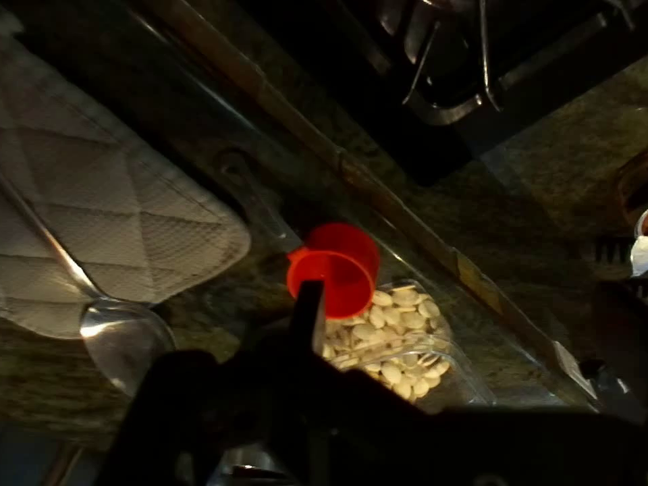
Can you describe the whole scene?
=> A dark gripper reaches in from the bottom of a dimly lit view of a speckled stone counter. Near the middle is a small scoop with a handle beside a clear container of pale, oval beans or seeds, and on the left a metal spoon rests on a quilted pad. Part of a black stovetop with metal grates is visible at the top right.
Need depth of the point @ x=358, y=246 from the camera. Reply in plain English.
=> Its depth is about 294 millimeters.
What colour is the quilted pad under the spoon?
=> The quilted pad is off-white.
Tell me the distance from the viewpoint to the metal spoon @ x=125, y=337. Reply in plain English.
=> It's 368 millimeters away.
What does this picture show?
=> It shows a dim kitchen counter with a measuring cup, a clear container of pale beans or seeds, a metal spoon and a quilted pad, seen from behind a dark gripper.
